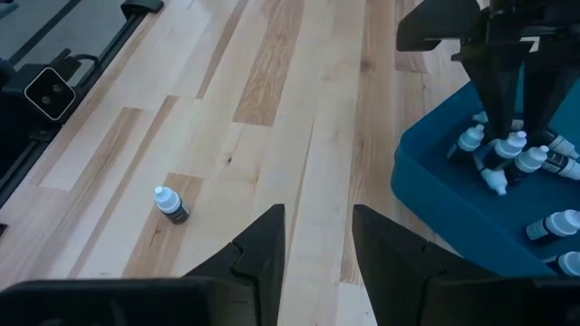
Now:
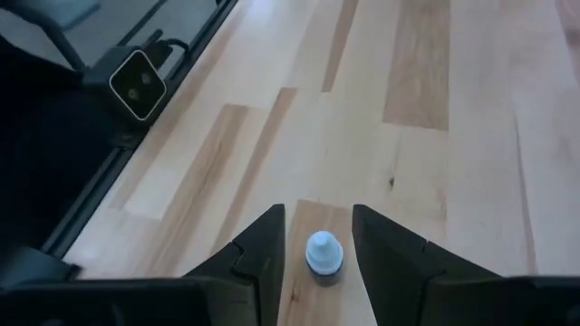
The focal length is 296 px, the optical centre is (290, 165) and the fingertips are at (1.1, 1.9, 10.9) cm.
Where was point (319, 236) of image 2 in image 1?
[158, 187]
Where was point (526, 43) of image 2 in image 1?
[337, 67]
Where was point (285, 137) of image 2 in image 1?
[165, 131]
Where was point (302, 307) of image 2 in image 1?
[161, 236]
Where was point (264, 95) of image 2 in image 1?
[154, 100]
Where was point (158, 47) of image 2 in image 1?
[67, 63]
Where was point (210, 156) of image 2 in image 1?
[110, 145]
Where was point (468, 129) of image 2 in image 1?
[284, 125]
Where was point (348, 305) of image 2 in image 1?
[190, 235]
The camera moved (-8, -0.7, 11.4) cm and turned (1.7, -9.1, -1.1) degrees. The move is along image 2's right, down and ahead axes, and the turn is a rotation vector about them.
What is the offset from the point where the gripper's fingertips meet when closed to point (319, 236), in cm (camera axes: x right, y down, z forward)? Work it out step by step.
In image 1: (158, 187)
Lens distortion: small
Without the rotation = (158, 187) rotated by (-1.7, 9.1, 1.1) degrees = (210, 192)
Parallax in x = 210 - 319 = -109 px
Pixels from centre = 210 - 290 = -80 px
Depth = (focal length * move right - pixels from centre * move ahead) / parallax = (296 * (-8) - (-80) * 11.4) / (-109) = (-2368 - (-912)) / (-109) = -1456 / (-109) = 13.4 cm
Right of the camera = (x - centre x) * depth / focal length = (319 - 290) * 13.4 / 296 = 1.3 cm
Down from the camera = (y - centre y) * depth / focal length = (236 - 165) * 13.4 / 296 = 3.2 cm
From the fingertips = (right, down, depth) - fingertips = (1.3, 3.2, 13.4) - (1.1, 1.9, 10.9) = (0.2, 1.3, 2.5) cm
Between the fingers? no
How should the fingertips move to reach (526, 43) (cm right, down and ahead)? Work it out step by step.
In image 1: (337, 67)
Lens distortion: small
Without the rotation = (337, 67) rotated by (-1.7, 9.1, 1.1) degrees = (388, 74)
Parallax in x = 388 - 526 = -138 px
Pixels from centre = 388 - 290 = 98 px
Depth = (focal length * move right - pixels from centre * move ahead) / parallax = (296 * (-8) - 98 * 11.4) / (-138) = (-2368 - 1117.2) / (-138) = -3485.2 / (-138) = 25.3 cm
Right of the camera ~ 20.4 cm
Down from the camera ~ -10.5 cm
From the fingertips = (right, down, depth) - fingertips = (20.4, -10.5, 25.3) - (1.1, 1.9, 10.9) = (19.3, -12.4, 14.4) cm
Between the fingers? no
